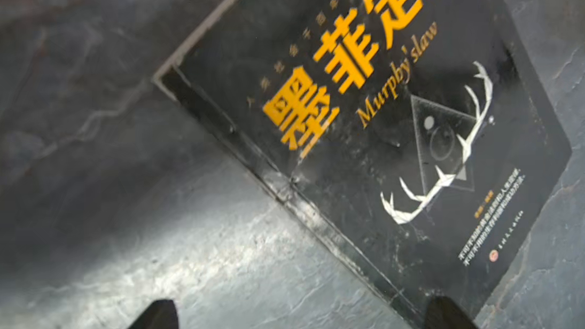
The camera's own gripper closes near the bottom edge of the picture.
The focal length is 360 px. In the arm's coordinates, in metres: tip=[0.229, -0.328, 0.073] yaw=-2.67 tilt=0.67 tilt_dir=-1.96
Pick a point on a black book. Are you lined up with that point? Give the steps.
Black book: pixel (358, 75)
Where the gripper would land if lowered vertically: (214, 245)
Gap right in the image ≈ 0.056 m
Gap up in the image ≈ 0.064 m
Image right, in the arm's axes = (cos(yaw), sin(yaw)) = (cos(-2.67), sin(-2.67)) = (-0.891, -0.454)
Image up, in the arm's axes = (-sin(yaw), cos(yaw)) = (0.454, -0.891)
Move = gap right × image right + gap up × image up = 0.056 × (-0.891, -0.454) + 0.064 × (0.454, -0.891) = (-0.021, -0.082) m
Goal = tip + move = (0.229, -0.328) + (-0.021, -0.082) = (0.208, -0.410) m
Length of the move = √((-0.021)² + (-0.082)²) = 0.085 m
Lined up (within 0.02 m)? 0.085 ≥ 0.02, so no
